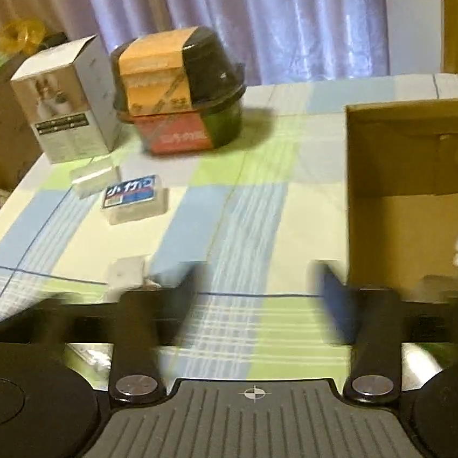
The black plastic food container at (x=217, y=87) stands 6.7 inches high.
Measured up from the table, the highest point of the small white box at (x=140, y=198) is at 1.2 inches.
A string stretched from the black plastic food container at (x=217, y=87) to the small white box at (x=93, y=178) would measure 9.3 inches.
